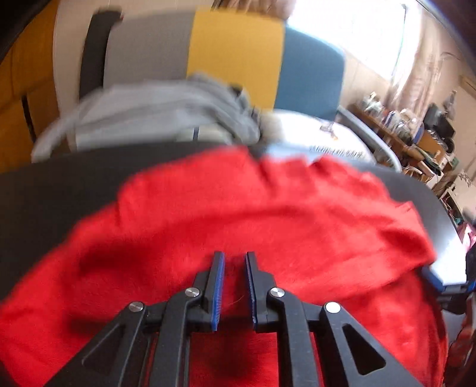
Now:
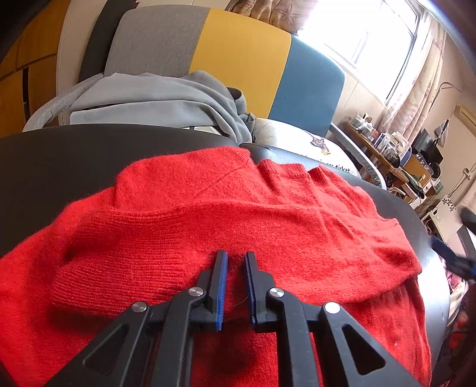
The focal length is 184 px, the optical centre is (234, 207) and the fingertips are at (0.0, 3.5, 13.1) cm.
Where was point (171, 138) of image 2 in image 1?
[170, 150]
